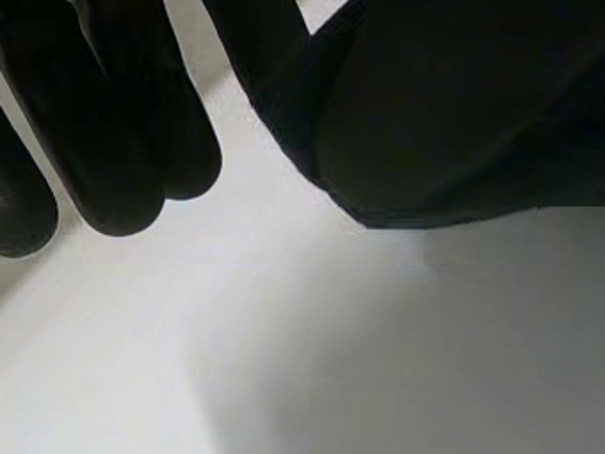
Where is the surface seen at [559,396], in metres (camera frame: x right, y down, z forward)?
(0.057, 0.038, 0.167)

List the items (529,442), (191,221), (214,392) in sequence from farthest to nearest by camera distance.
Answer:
(191,221) > (214,392) > (529,442)

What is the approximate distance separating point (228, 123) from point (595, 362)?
0.350m

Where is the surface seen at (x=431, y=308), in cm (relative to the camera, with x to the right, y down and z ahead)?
(3.7, 2.4, 21.5)

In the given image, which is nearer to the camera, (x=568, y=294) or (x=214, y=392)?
(x=568, y=294)

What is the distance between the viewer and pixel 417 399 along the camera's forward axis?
7.58 inches

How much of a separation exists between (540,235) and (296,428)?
9.0 cm

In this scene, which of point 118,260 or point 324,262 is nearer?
point 324,262

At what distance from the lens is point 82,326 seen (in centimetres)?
40.3

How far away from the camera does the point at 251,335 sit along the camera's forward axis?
0.271m

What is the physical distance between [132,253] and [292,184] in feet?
0.459

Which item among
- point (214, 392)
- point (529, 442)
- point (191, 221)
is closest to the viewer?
point (529, 442)

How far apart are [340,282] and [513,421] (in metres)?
0.097

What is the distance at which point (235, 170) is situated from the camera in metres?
0.411

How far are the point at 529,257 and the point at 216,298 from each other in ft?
0.494

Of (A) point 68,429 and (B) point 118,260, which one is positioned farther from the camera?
(B) point 118,260

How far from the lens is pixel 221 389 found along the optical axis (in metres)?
0.259

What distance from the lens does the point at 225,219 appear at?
0.370 m

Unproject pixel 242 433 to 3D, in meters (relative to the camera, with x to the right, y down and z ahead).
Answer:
(-0.020, 0.069, 0.231)

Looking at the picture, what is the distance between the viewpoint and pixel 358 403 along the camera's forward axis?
0.206 m

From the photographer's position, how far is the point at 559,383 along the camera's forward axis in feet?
0.556

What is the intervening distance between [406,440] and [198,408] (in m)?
0.100

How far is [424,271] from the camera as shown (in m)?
0.229
